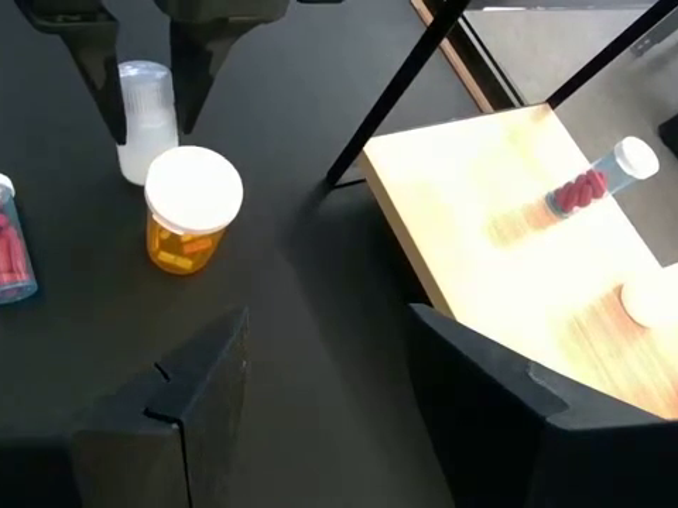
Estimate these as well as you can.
**Question:** What depth does the camera see pixel (93, 172) at?
**Answer:** 257 millimeters.

**Question:** Pixel (634, 83) is how far from the camera?
**Answer:** 2283 millimeters.

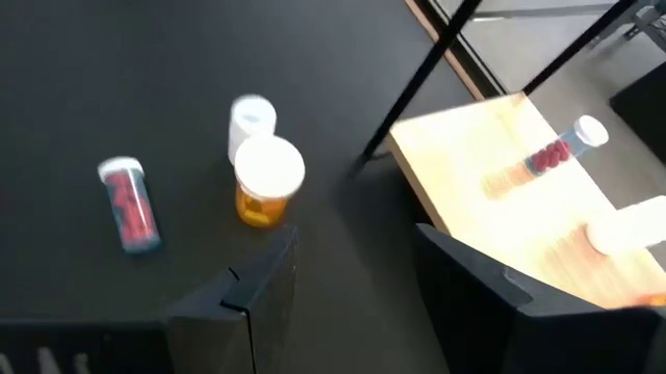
**Question:** What depth does the camera see pixel (73, 154) at?
**Answer:** 251 millimeters.

**Question:** Pixel (259, 193) is how far from the camera?
**Answer:** 209 millimeters.

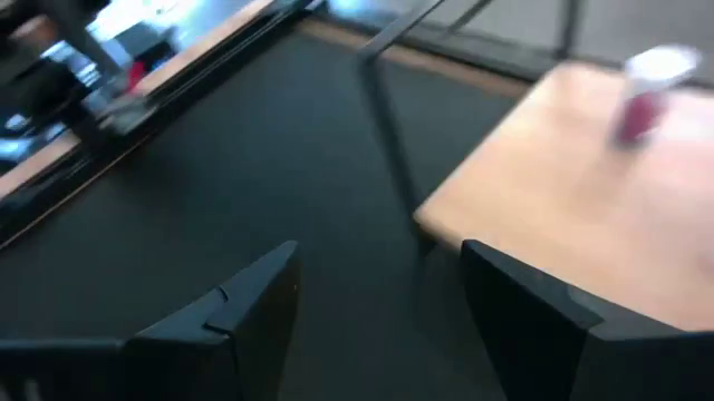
**Question:** What depth does the camera see pixel (441, 136) at?
**Answer:** 365 millimeters.

**Question:** Pixel (23, 316) is how far from the camera?
**Answer:** 388 millimeters.

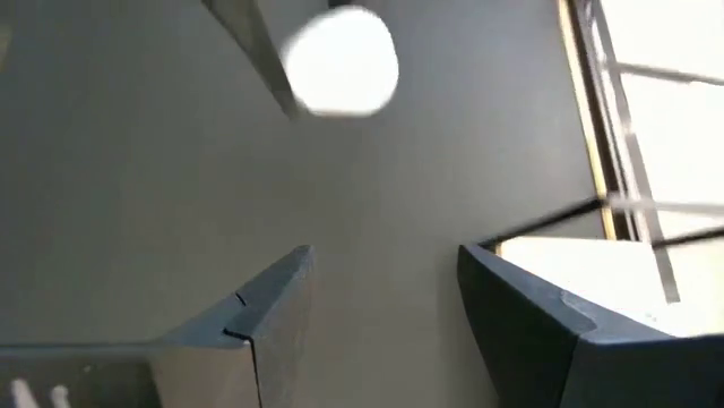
**Question:** What depth does the camera see pixel (315, 117) at?
**Answer:** 429 millimeters.

**Question:** Pixel (274, 24) is how far from the camera?
**Answer:** 457 millimeters.

